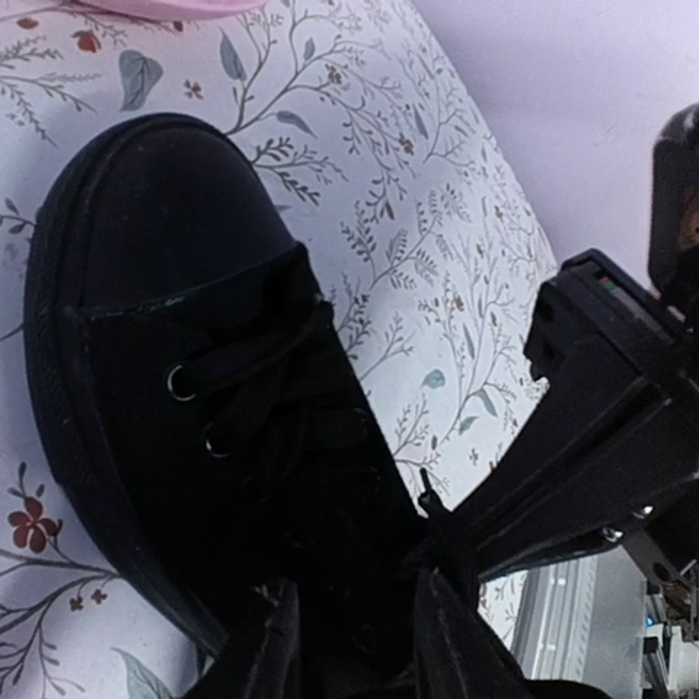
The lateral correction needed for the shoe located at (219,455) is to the left.
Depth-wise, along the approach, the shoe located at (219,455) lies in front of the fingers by 2.3 cm.
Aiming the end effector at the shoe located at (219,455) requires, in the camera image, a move up.
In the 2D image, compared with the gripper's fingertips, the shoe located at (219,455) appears higher.
